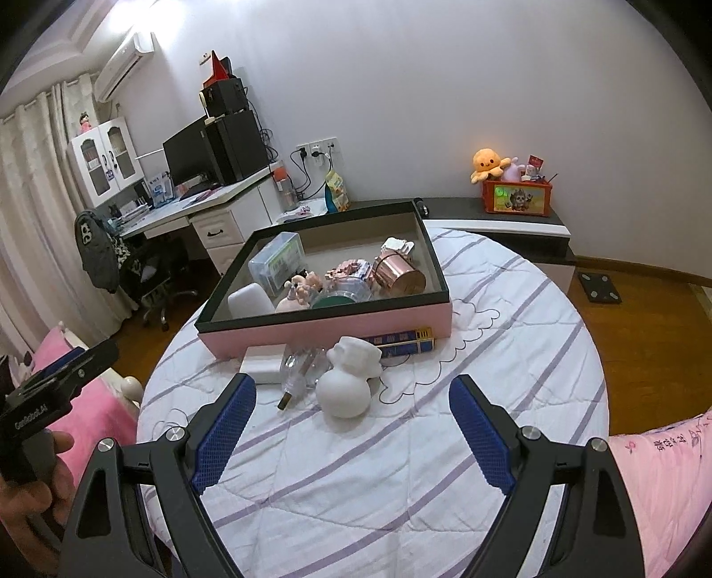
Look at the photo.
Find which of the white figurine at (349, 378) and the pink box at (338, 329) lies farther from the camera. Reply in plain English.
The pink box lies farther out.
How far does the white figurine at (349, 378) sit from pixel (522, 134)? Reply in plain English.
Somewhere around 141.1 centimetres.
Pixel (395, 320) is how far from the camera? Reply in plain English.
Looks like 25.3 centimetres.
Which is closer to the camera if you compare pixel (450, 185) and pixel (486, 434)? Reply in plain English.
Pixel (486, 434) is closer to the camera.
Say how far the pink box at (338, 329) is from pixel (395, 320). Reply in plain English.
The distance is about 5.5 centimetres.
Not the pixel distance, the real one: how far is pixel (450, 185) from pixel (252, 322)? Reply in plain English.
Approximately 132.2 centimetres.
